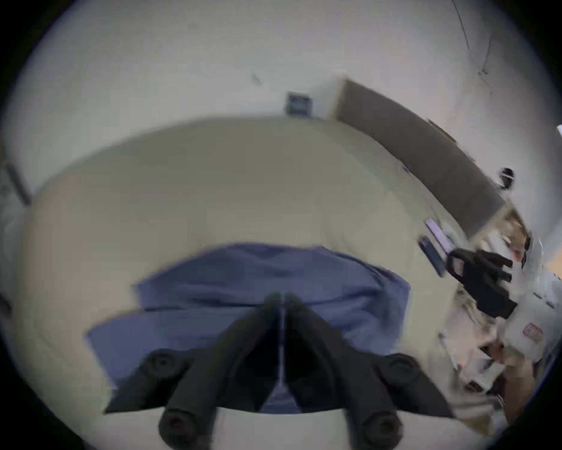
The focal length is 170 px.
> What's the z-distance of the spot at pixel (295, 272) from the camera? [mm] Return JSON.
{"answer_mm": 287}
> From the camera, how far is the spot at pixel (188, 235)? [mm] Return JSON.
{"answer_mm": 304}
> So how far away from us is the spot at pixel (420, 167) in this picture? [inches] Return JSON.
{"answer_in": 25.6}
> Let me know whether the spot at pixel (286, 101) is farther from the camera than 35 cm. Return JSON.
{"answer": true}
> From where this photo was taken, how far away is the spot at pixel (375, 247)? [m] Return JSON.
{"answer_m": 0.373}
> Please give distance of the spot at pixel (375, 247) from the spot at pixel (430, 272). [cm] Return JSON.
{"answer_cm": 21.3}
